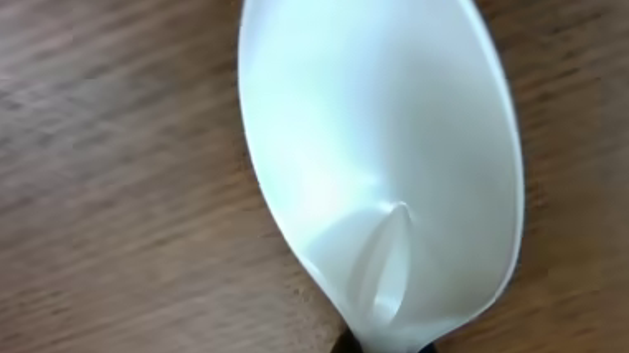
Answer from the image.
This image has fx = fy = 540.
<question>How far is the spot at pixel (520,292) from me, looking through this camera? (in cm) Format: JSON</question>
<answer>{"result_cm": 8.9}</answer>
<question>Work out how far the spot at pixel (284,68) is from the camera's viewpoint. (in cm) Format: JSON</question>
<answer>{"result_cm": 7.2}</answer>
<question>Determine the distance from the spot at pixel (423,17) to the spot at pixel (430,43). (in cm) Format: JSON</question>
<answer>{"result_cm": 0.4}</answer>
